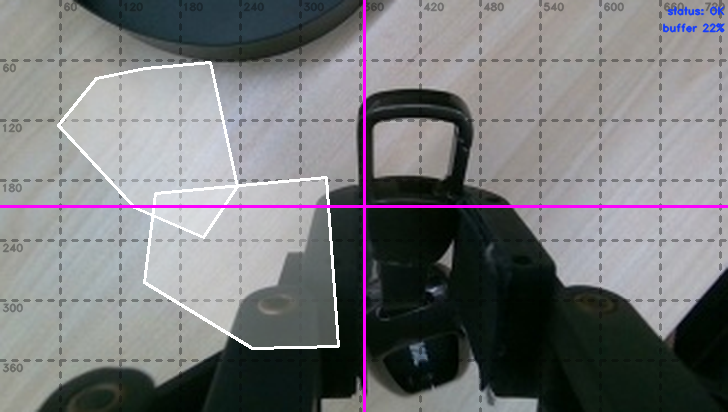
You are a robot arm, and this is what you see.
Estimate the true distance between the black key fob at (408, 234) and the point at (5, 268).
Around 182 millimetres, point to point.
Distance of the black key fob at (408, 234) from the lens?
Estimated at 92 millimetres.
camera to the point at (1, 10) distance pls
I'd estimate 181 millimetres.
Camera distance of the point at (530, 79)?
Depth: 200 millimetres.
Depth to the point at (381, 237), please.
Roughly 93 millimetres.
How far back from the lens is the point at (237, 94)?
I'd say 191 millimetres.
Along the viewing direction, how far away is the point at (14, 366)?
195 millimetres.
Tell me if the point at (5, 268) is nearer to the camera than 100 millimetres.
no
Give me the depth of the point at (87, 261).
Estimated at 193 millimetres.
